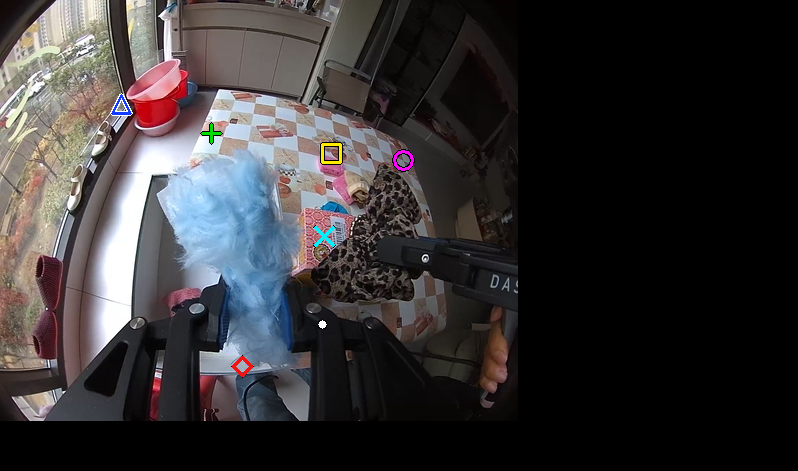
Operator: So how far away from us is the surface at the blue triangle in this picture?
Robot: 98.2 centimeters
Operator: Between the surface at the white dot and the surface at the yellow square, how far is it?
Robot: 54.4 centimeters
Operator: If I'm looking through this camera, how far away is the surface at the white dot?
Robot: 6.7 centimeters
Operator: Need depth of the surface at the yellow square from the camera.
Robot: 51.7 centimeters
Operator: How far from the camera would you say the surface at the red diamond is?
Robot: 21.1 centimeters
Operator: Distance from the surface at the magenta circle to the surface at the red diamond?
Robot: 82.5 centimeters
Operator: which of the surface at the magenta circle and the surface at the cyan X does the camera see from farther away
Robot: the surface at the magenta circle
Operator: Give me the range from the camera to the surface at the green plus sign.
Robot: 47.3 centimeters
